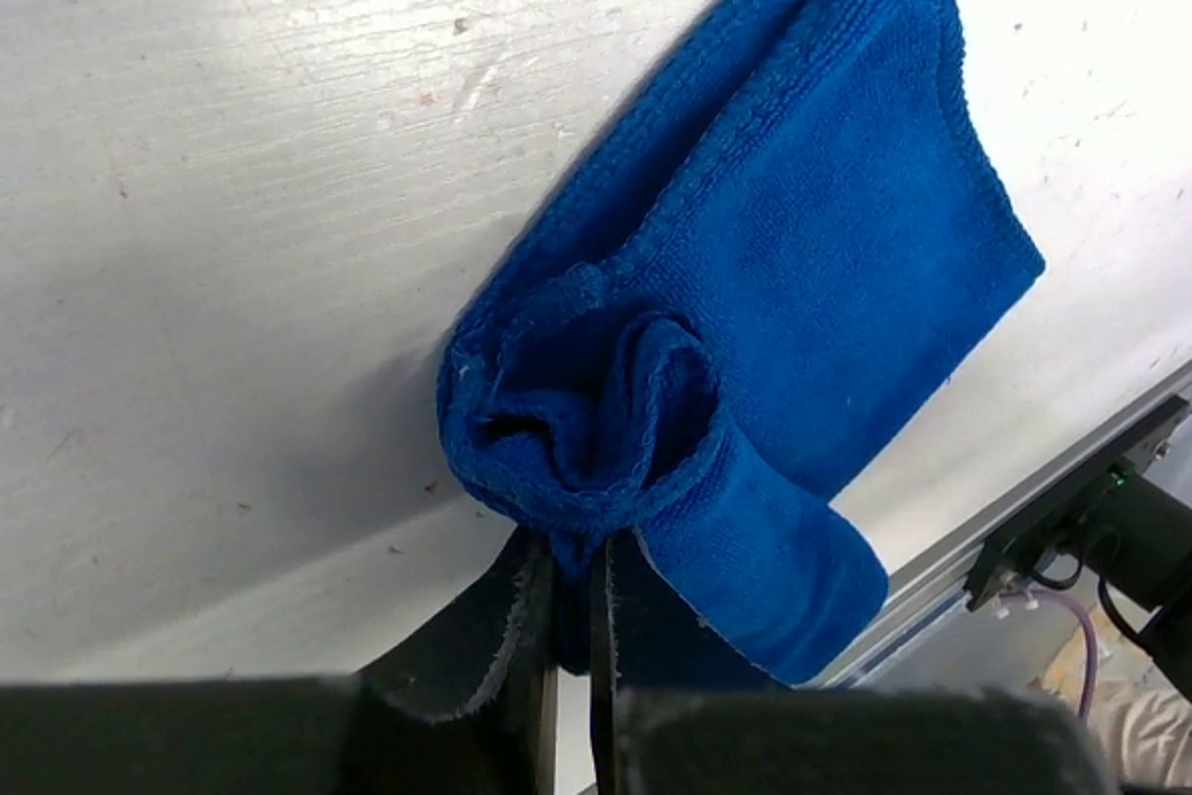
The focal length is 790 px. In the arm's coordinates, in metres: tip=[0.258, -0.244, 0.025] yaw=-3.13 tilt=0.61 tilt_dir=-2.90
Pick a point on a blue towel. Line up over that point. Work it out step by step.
Blue towel: at (784, 246)
Going straight down, the gripper lands at: (541, 455)
Gap right in the picture ≈ 0.056 m
Gap up in the picture ≈ 0.031 m
Picture right, in the arm's axes = (cos(yaw), sin(yaw)) = (cos(-3.13), sin(-3.13)) = (-1.000, -0.012)
Picture up, in the arm's axes = (-sin(yaw), cos(yaw)) = (0.012, -1.000)
Move = gap right · picture right + gap up · picture up = 0.056 · (-1.000, -0.012) + 0.031 · (0.012, -1.000) = (-0.056, -0.032) m
Target = tip + move = (0.258, -0.244) + (-0.056, -0.032) = (0.202, -0.276) m
Length of the move = √((-0.056)² + (-0.032)²) = 0.064 m
Already lined up (within 0.02 m)? 0.064 ≥ 0.02, so no
